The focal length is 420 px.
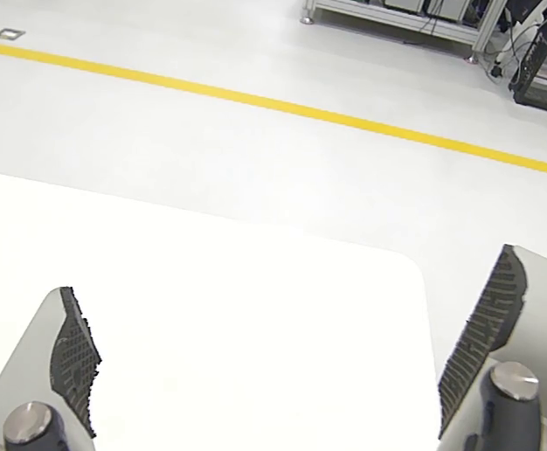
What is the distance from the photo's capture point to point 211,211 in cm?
147.2

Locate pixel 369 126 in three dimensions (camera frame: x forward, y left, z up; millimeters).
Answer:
(1981, -425, 450)

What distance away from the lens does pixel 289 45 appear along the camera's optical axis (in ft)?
8.29

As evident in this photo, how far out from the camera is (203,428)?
0.970 feet

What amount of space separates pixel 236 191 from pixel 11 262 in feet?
3.86

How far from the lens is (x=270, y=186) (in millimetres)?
1594

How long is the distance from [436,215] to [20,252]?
1.45m

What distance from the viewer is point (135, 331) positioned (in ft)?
1.15

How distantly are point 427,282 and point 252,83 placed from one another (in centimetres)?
132.6

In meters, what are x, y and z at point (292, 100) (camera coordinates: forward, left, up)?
(2.054, -0.071, 0.577)

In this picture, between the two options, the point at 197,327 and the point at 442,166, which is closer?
the point at 197,327

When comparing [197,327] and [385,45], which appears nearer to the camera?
[197,327]

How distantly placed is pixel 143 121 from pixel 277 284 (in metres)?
1.58

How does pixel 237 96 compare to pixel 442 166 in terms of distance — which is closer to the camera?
pixel 442 166

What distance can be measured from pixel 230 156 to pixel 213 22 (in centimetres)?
133.3

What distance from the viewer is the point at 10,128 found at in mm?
1689

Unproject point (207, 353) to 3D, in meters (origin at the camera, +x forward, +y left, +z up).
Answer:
(0.341, 0.058, -0.107)

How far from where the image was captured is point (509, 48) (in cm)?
245.0

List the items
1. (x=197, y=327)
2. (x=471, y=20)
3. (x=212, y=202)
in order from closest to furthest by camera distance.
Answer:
(x=197, y=327)
(x=212, y=202)
(x=471, y=20)

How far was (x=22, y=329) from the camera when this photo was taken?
342 millimetres

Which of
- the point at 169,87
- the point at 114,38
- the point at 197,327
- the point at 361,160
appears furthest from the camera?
the point at 114,38

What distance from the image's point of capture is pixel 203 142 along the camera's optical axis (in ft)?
5.73

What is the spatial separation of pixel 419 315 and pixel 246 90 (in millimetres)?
1853
